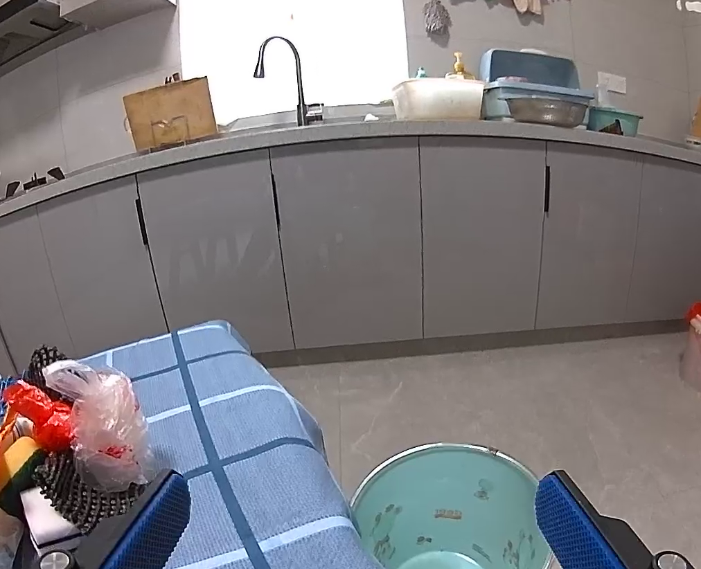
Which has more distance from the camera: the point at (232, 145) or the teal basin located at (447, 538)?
point at (232, 145)
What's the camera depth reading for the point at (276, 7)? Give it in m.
1.54
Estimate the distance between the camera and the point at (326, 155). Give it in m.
1.20
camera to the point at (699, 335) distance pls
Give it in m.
1.03
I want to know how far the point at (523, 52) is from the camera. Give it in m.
1.41
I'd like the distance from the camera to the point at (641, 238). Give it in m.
1.29
